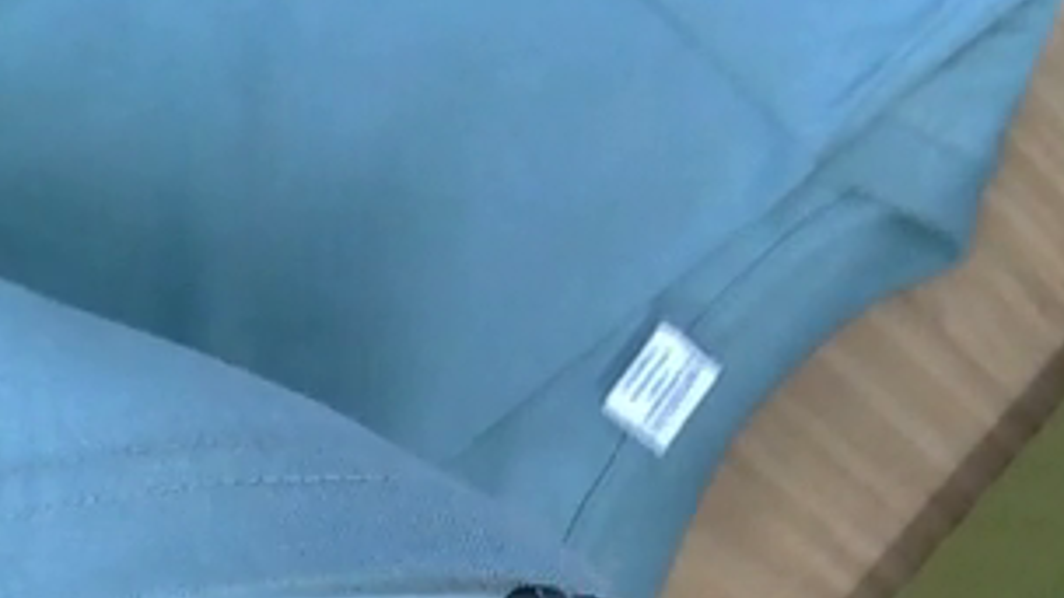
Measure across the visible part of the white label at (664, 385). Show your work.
Actual span ≈ 2.8 cm
Edges: (630, 431), (695, 344)
Span in the image = √((695 - 630)² + (431 - 344)²) = 109 px
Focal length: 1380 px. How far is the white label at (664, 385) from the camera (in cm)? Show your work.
Depth = focal length × actual span / span in the image = 1380 × 2.8 / 109 = 35.4 cm
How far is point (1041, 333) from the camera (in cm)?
38.0
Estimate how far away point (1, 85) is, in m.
0.30
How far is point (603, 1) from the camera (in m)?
0.33
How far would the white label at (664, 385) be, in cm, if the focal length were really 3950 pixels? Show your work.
Depth = focal length × actual span / span in the image = 3950 × 2.8 / 109 = 101.5 cm
